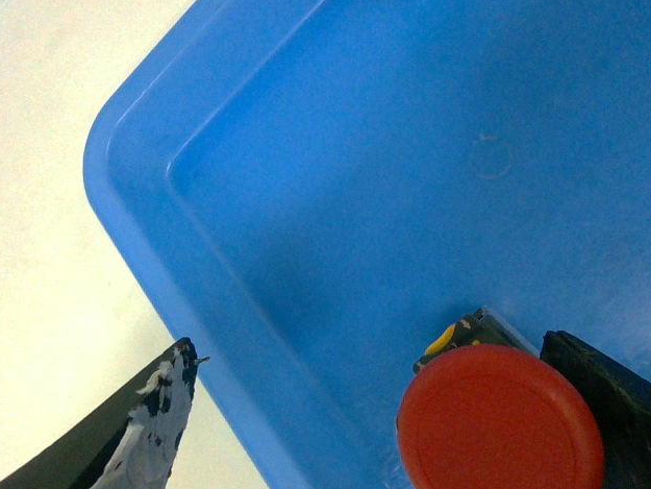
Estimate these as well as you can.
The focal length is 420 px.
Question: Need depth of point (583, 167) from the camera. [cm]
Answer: Point (583, 167) sits about 14.8cm away.

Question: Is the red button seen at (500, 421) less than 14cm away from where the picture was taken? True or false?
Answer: True

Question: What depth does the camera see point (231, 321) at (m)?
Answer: About 0.169m.

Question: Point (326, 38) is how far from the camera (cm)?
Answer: It's about 18.9cm away.

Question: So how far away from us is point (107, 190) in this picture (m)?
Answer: Its depth is about 0.181m.

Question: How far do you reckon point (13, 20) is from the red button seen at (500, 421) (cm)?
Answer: About 34.2cm.

